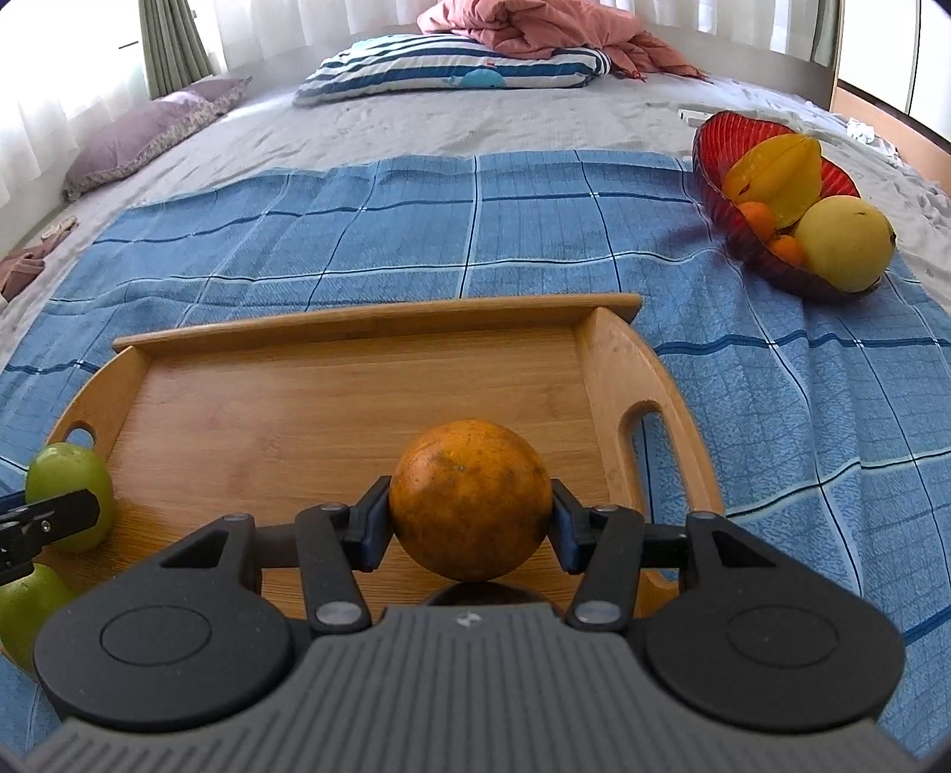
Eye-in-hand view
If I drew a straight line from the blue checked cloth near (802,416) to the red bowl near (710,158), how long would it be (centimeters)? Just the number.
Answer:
25.0
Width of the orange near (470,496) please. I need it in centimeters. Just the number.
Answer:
4.4
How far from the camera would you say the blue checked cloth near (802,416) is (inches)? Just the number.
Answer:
7.6
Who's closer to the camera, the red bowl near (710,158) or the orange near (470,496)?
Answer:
orange
